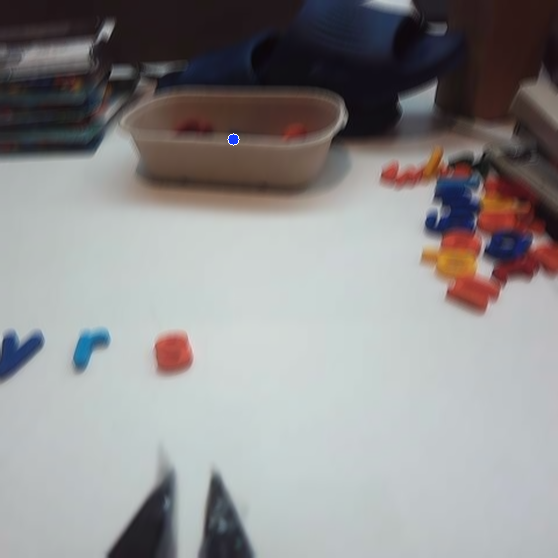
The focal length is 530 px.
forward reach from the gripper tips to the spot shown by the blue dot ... 0.339 meters.
